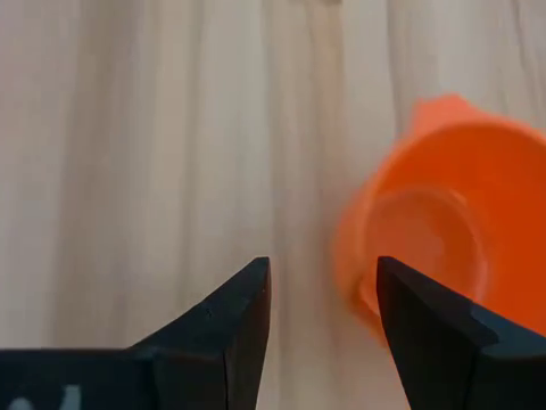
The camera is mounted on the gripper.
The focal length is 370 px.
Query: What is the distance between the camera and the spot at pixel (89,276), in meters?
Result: 0.15 meters
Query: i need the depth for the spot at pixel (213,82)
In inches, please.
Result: 6 inches
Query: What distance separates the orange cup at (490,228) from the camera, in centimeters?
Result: 15 centimeters
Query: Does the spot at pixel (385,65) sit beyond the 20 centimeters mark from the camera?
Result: no
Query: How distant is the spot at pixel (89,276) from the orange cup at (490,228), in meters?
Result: 0.16 meters
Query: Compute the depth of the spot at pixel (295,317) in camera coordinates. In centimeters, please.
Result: 15 centimeters
